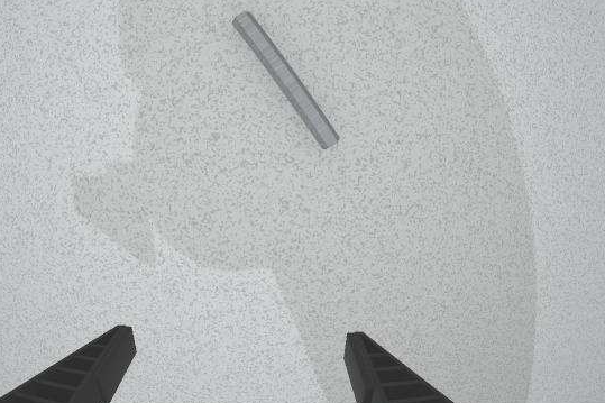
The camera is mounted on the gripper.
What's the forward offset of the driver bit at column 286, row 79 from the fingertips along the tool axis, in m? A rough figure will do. The forward offset of the driver bit at column 286, row 79 from the gripper's fingertips along the gripper's pointing direction is 0.03 m.
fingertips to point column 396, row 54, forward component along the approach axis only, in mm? The axial distance from the jaws to point column 396, row 54 is 41 mm.
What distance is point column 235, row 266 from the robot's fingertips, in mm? The gap from the gripper tips to point column 235, row 266 is around 42 mm.
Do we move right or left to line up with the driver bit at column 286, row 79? Relative to my fingers, the driver bit at column 286, row 79 is on my right.
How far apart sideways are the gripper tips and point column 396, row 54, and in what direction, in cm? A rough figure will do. To line the gripper up with point column 396, row 54, it needs to move 6 cm to the right.
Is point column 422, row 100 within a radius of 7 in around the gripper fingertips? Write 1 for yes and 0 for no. 1
